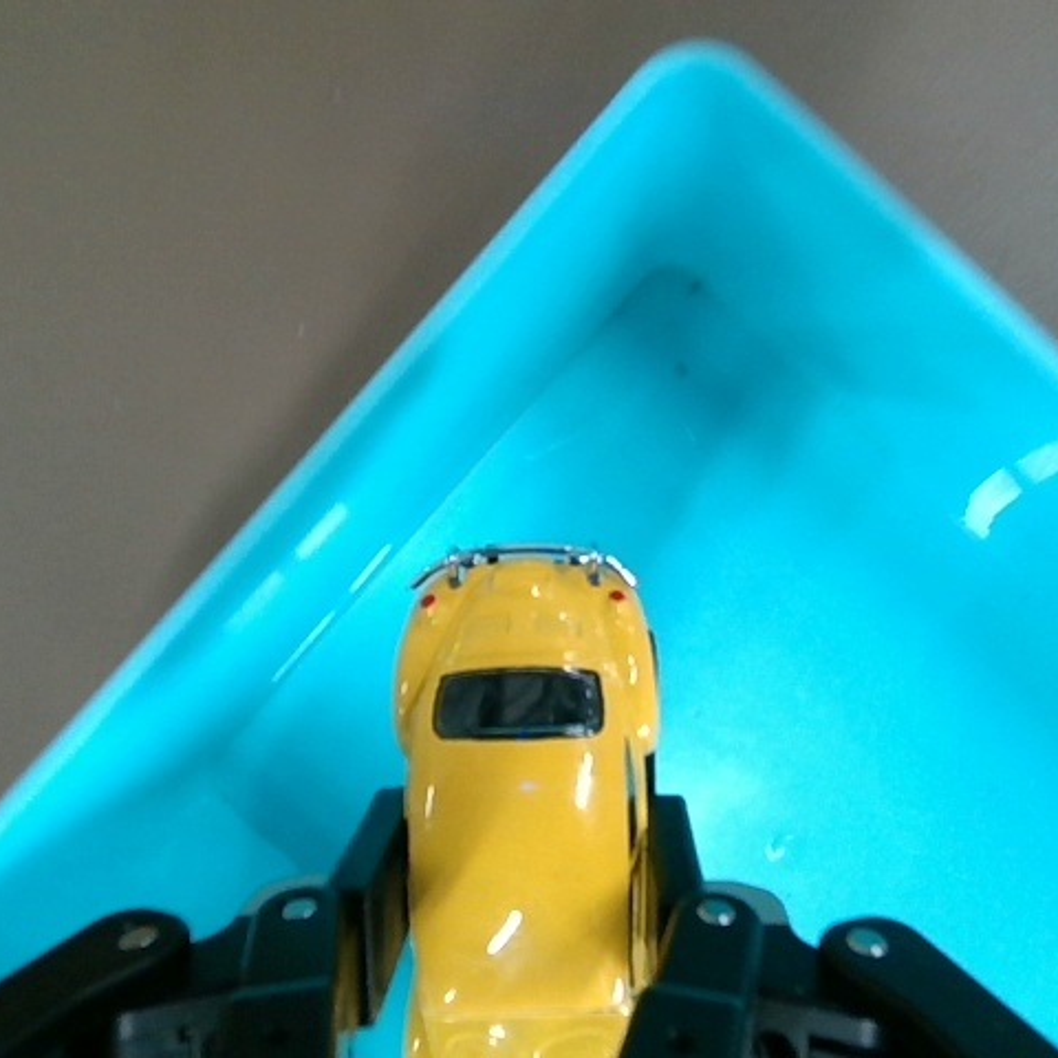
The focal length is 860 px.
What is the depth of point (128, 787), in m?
0.212
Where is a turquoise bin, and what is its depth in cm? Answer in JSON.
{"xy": [975, 640], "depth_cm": 25.8}
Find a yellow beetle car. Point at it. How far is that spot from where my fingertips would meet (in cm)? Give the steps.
Where the fingertips would meet: at (535, 843), depth ≈ 16.4 cm
Yellow beetle car: at (525, 671), depth ≈ 13.8 cm
Ahead = object depth − fingertip depth = 13.8 − 16.4 = -2.6 cm
Right of the fingertips ≈ 0.0 cm
Down from the fingertips ≈ -3.7 cm
Straight-line distance = √(ahead² + right² + down²) = √((-2.6)² + 0.0² + (-3.7)²) = 4.5 cm
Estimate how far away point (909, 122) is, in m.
0.253
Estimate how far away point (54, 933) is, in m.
0.176
